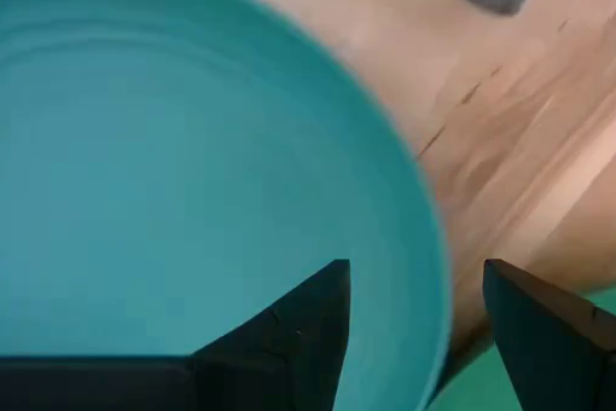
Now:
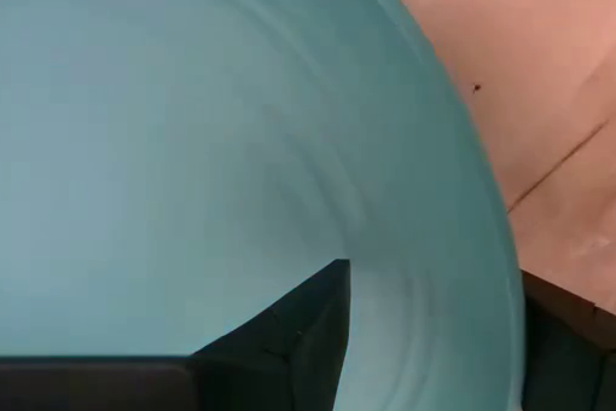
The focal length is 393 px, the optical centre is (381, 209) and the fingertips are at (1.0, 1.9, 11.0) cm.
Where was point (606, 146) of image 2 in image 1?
[449, 138]
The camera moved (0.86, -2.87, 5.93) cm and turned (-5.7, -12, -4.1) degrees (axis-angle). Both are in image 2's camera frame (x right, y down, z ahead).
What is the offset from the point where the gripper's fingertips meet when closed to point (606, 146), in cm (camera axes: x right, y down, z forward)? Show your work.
Match in image 1: (449, 138)
Lens distortion: small
With the camera's turn undone = (449, 138) rotated by (5.7, 12, 4.1) degrees = (548, 99)
Shift in x = 548 - 606 = -58 px
Pixels from centre = 548 - 381 = 167 px
Depth = (focal length × move right - pixels from centre × move ahead) / shift = (393 × 0.86 - 167 × 5.93) / (-58) = (337.98 - 990.31) / (-58) = -652.33 / (-58) = 11.2 cm
Right of the camera = (x - centre x) × depth / focal length = (606 - 381) × 11.2 / 393 = 6.4 cm
Down from the camera = (y - centre y) × depth / focal length = (146 - 209) × 11.2 / 393 = -1.8 cm
From the fingertips = (right, down, depth) - fingertips = (6.4, -1.8, 11.2) - (1.0, 1.9, 11.0) = (5.4, -3.7, 0.2) cm
Between the fingers? no
